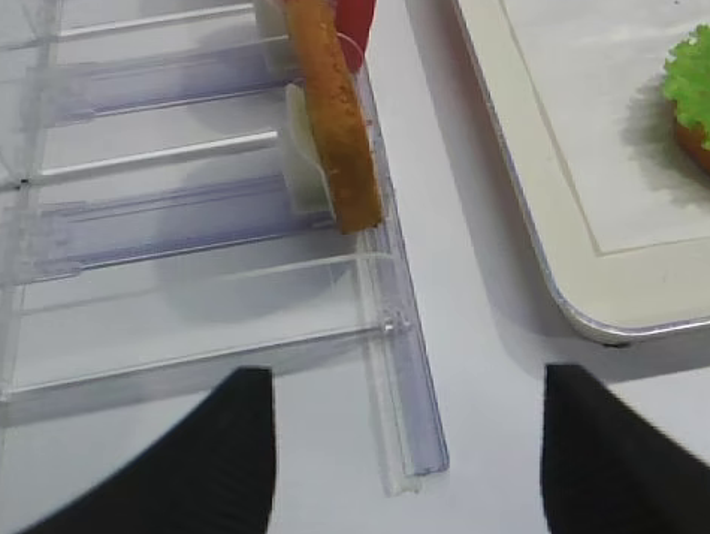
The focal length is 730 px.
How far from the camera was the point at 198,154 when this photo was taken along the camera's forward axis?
1.165 feet

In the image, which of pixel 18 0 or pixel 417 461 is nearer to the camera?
pixel 417 461

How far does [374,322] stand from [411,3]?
0.20 m

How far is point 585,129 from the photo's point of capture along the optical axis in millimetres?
333

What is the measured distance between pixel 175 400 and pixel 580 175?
0.19m

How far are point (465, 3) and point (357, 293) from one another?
0.564 feet

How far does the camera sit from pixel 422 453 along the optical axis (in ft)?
0.88

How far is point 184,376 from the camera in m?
0.29

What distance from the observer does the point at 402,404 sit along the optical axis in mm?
278

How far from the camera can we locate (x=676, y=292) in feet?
0.92

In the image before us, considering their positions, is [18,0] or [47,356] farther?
[18,0]

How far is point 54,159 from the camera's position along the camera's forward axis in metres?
0.36

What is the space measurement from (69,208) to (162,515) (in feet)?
0.98

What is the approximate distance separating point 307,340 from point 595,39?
21.5 centimetres

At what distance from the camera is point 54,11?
423 millimetres

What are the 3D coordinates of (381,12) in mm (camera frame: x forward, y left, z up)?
(399, -15, 139)

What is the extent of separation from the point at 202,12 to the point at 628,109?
0.768ft

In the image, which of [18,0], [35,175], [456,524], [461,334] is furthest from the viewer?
[18,0]

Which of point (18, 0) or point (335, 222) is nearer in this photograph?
point (335, 222)

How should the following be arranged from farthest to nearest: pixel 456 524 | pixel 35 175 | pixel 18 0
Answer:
1. pixel 18 0
2. pixel 35 175
3. pixel 456 524

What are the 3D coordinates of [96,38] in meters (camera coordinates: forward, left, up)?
(0.408, 0.140, 0.124)

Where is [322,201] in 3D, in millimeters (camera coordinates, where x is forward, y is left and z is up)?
(289, 13, 26)

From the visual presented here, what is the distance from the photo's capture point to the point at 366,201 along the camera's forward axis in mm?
265
